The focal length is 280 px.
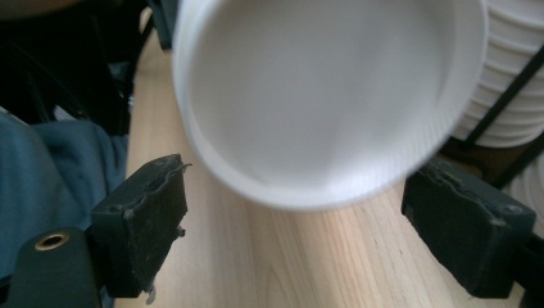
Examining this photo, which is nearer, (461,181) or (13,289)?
(13,289)

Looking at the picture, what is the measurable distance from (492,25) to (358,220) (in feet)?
0.481

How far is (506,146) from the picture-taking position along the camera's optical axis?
20.6cm

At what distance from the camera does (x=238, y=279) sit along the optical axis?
20.8cm

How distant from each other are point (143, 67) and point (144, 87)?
4.2 centimetres

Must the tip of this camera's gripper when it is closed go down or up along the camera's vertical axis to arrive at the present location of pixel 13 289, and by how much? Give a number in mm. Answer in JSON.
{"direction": "down", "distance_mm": 17}

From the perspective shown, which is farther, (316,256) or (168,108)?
(168,108)

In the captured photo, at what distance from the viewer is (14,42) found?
1.018 feet

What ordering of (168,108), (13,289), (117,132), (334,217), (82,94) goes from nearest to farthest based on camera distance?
(13,289) → (334,217) → (168,108) → (82,94) → (117,132)

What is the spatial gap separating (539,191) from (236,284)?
0.641 ft

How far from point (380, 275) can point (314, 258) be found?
0.150 feet

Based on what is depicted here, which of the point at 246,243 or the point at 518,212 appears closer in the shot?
the point at 518,212

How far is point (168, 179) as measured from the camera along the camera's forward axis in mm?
82

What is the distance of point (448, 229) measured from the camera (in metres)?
0.075

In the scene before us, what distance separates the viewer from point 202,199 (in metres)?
0.249

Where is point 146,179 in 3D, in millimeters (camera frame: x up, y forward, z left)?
(-7, 79, 35)

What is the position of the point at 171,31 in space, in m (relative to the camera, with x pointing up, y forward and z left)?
(0.054, 0.123, 0.044)

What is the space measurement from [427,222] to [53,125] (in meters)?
0.380

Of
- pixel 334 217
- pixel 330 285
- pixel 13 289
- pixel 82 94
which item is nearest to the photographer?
pixel 13 289

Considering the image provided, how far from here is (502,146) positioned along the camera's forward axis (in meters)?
0.206

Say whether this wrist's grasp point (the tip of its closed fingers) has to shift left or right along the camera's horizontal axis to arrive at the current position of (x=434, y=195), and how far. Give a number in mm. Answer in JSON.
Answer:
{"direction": "right", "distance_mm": 38}

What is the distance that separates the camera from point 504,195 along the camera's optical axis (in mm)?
68

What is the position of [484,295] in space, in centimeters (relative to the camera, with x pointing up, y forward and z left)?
(-3.4, 6.7, -5.1)

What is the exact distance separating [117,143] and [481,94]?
35.4 centimetres

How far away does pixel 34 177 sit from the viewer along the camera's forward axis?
201mm

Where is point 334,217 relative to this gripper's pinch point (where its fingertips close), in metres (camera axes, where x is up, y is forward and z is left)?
(-0.043, 0.106, -0.040)

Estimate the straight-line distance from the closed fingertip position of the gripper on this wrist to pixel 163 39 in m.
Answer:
0.082
